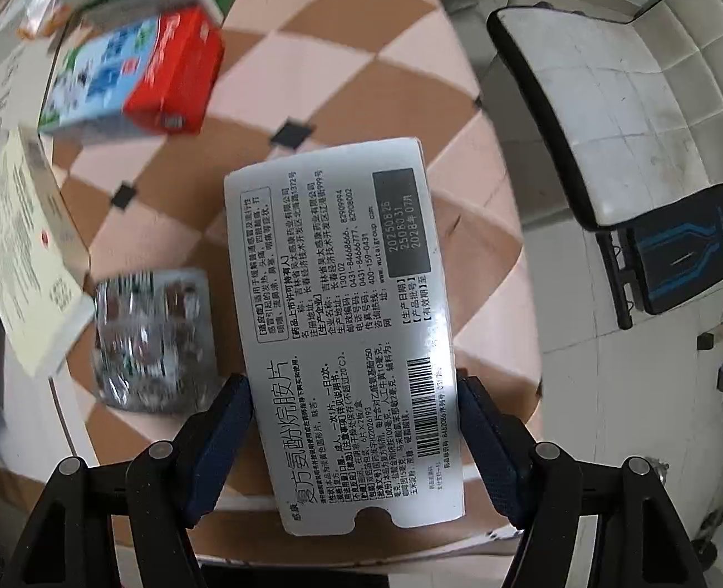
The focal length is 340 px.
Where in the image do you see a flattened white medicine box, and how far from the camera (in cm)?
[345,326], 10.6 cm

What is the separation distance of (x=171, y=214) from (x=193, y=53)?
0.067 meters

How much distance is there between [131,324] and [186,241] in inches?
1.59

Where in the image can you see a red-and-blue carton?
[133,81]

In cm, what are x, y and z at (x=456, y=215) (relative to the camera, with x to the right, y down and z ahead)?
(3.3, -2.7, 11.3)

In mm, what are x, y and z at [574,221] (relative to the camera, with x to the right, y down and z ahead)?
(590, -197, 798)

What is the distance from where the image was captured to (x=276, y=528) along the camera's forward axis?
117 millimetres

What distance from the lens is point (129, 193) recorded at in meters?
0.118

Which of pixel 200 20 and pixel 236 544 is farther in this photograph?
pixel 236 544

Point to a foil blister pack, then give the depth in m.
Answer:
(153, 339), 0.111 m

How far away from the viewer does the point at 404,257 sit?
10.6cm

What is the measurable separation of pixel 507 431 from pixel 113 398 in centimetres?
15.0

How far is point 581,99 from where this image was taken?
401 millimetres

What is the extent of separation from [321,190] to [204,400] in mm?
87

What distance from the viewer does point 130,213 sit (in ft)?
0.386

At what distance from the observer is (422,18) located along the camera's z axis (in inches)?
4.44

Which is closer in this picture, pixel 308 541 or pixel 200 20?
pixel 200 20

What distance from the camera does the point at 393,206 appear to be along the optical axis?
105 millimetres

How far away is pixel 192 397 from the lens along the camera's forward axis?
113mm
